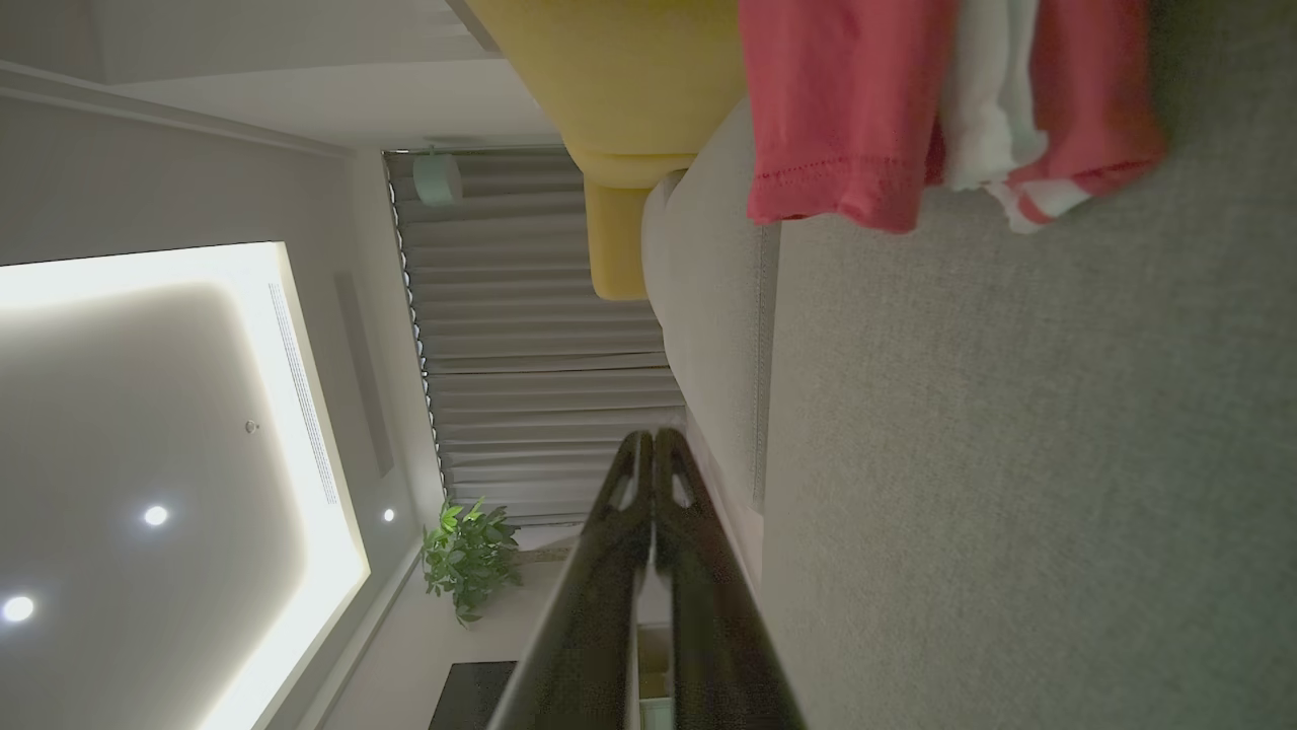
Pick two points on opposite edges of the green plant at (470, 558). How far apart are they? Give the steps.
Physical size ≈ 72.0 cm
Edges: (465, 514), (478, 619)
Size in pixels = √((478 - 465)² + (619 - 514)²) = 106 px
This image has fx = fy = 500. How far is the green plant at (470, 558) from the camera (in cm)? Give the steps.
Depth = focal length × physical size / size in pixels = 500 × 72.0 / 106 = 339.6 cm
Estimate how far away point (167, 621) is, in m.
2.127
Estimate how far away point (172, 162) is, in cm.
203.2
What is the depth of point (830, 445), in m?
0.259
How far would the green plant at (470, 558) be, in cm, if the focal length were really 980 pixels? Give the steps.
Depth = focal length × physical size / size in pixels = 980 × 72.0 / 106 = 665.7 cm
